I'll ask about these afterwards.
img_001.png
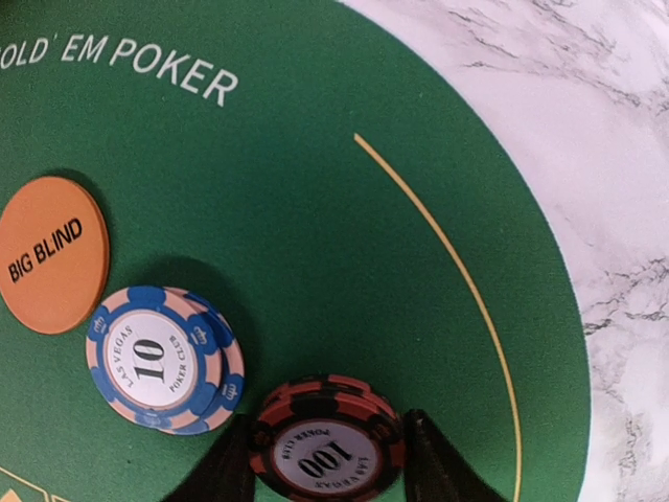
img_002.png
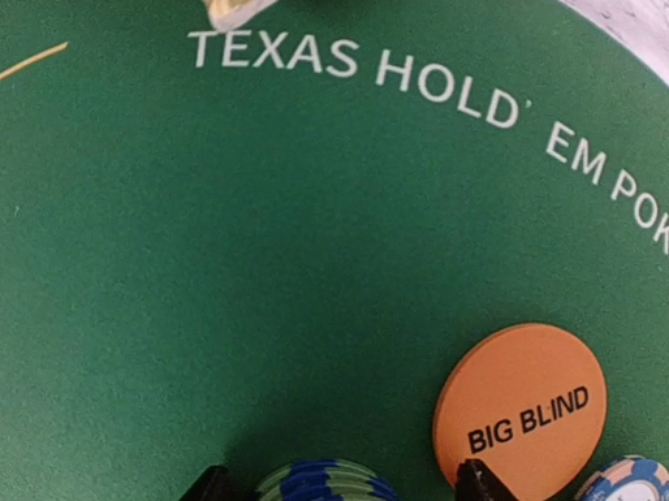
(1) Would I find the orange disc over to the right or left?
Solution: right
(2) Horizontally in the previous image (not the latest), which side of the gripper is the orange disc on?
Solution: left
